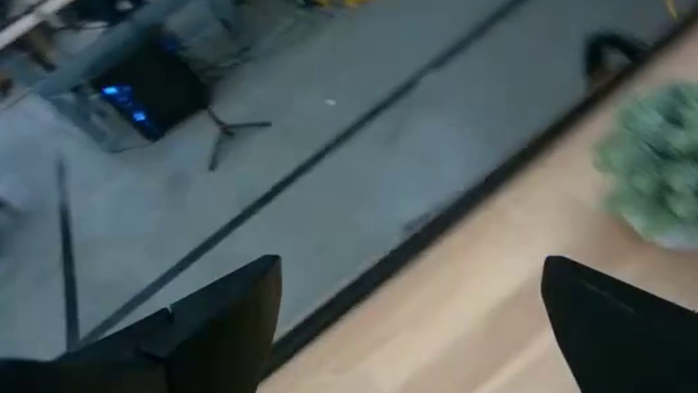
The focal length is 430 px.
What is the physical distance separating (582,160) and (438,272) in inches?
8.15

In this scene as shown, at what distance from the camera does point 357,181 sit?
1.82 metres

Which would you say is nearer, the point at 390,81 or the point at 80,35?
the point at 390,81

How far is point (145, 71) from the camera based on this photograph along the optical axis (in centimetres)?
249.1

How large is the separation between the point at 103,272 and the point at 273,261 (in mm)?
2370

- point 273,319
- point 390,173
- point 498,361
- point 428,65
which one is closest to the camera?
point 273,319

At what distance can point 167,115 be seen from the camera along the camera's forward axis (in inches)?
105.59

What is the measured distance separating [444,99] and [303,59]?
1.06m

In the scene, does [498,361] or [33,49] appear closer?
[498,361]

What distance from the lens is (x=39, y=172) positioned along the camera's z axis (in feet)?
10.17

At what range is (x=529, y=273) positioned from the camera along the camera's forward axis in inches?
16.74

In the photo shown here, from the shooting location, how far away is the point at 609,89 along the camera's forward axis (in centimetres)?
51.0

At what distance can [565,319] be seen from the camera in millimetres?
92

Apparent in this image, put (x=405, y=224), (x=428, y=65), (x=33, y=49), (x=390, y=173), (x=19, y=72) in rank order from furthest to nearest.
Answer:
(x=33, y=49) > (x=19, y=72) > (x=428, y=65) > (x=390, y=173) > (x=405, y=224)

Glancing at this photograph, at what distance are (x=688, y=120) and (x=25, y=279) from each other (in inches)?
113.89

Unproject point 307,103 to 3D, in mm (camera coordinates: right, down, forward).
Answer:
(-223, -499, 2321)

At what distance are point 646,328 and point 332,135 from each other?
2.04 m

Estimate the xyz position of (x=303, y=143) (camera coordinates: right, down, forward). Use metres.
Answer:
(-0.224, -0.261, 2.127)

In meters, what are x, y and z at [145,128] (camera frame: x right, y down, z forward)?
(-1.244, -0.417, 2.670)

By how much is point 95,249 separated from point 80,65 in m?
1.05

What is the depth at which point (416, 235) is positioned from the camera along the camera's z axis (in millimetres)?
488

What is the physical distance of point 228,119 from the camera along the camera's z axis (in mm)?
2528

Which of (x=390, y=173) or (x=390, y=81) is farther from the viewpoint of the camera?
(x=390, y=81)
